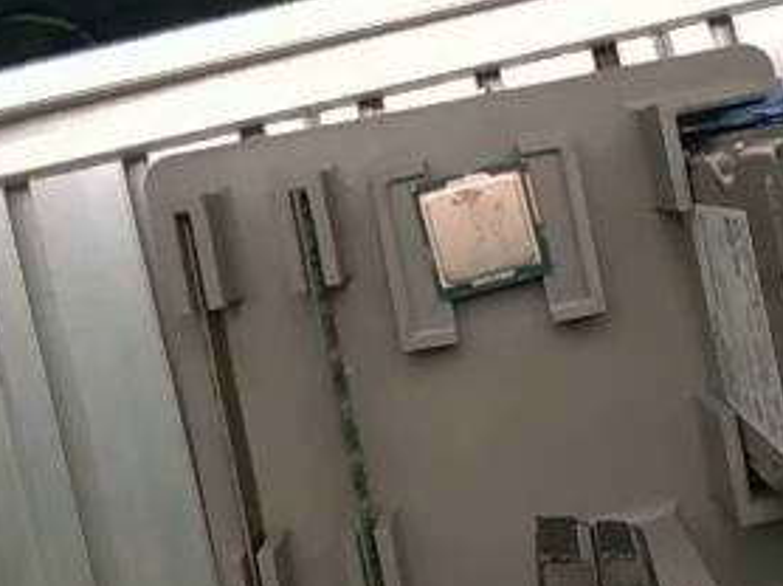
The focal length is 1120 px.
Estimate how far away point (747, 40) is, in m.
0.373
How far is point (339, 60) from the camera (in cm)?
37.0
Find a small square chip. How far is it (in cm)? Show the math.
Pixel: (480, 215)
Edges: (469, 176), (497, 285)
Span in pixels = √((497 - 469)² + (285 - 176)²) = 113 px
Actual span ≈ 3.5 cm
Distance from the camera = focal length · actual span / span in pixels = 1120 · 3.5 / 113 = 34.7 cm
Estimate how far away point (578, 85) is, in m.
0.365
